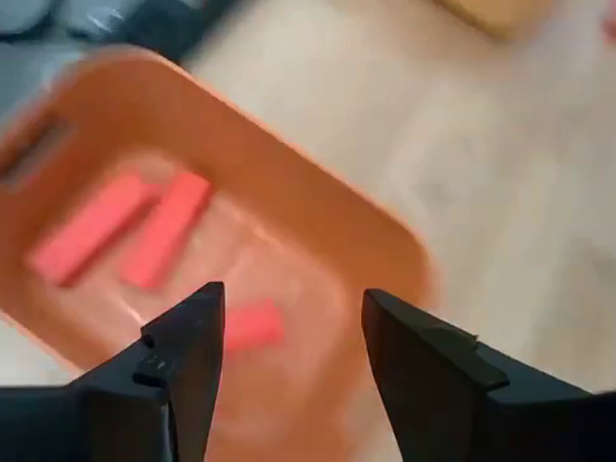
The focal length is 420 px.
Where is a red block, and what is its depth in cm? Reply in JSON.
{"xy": [59, 258], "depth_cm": 23.5}
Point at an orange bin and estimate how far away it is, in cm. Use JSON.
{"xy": [298, 243], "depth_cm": 26.4}
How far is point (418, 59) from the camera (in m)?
0.326
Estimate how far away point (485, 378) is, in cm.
6.2
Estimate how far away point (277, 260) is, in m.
0.262
